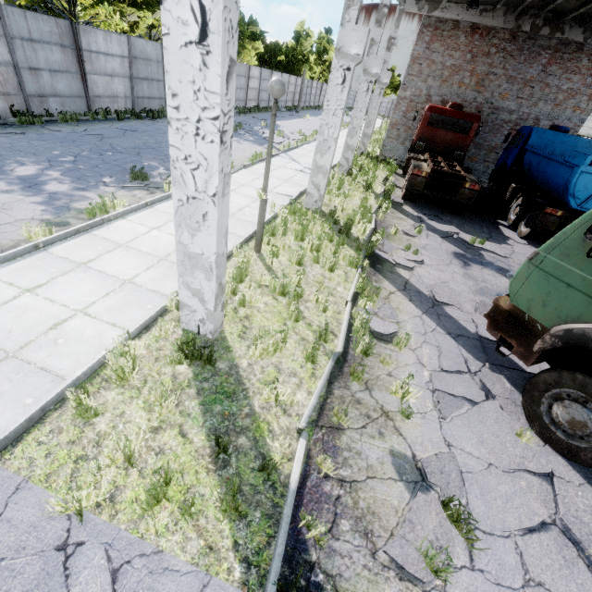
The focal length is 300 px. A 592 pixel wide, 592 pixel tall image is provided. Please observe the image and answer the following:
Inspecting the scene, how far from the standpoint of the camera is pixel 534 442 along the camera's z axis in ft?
13.6

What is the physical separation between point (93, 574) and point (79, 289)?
4108mm

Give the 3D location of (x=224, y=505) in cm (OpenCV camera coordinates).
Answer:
(-72, 209, 295)

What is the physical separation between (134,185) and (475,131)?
54.9ft

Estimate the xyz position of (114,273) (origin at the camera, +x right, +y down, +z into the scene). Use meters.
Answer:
(-3.43, -0.43, 5.58)

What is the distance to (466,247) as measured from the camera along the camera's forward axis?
10109 millimetres

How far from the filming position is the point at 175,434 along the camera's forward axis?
11.3 ft

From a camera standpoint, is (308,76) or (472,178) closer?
(472,178)

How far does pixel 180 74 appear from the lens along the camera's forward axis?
282cm

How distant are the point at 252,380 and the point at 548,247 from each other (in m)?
4.42

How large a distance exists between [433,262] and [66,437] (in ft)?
28.9

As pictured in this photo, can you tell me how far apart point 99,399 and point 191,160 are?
119 inches

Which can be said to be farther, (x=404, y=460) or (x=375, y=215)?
(x=375, y=215)

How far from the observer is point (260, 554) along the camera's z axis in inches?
107

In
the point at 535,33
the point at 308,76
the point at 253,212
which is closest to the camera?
the point at 253,212

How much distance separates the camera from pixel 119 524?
271cm

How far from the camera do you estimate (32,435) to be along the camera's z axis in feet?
10.4

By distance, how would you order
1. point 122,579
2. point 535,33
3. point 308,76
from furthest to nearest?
point 308,76, point 535,33, point 122,579

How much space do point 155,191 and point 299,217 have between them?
4469mm

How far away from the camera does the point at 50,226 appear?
6.07m

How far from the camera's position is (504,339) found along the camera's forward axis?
470cm

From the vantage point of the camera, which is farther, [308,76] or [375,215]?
[308,76]

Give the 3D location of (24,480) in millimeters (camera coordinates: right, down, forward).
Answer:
(-2608, 1773, 2844)
